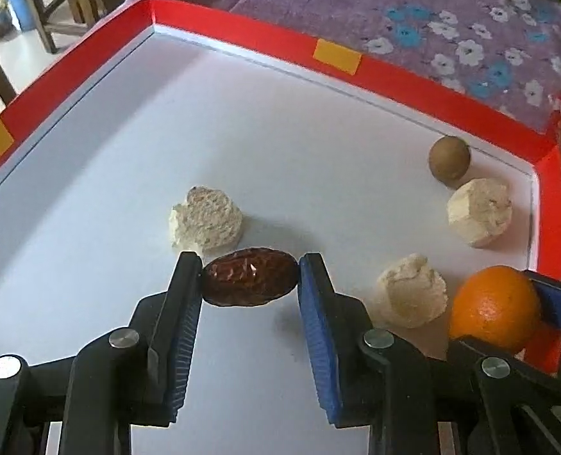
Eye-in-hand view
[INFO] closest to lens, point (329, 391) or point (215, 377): Point (329, 391).
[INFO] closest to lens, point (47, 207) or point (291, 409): Point (291, 409).
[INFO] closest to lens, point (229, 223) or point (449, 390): Point (449, 390).
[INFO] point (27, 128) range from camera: 16.4 centimetres.
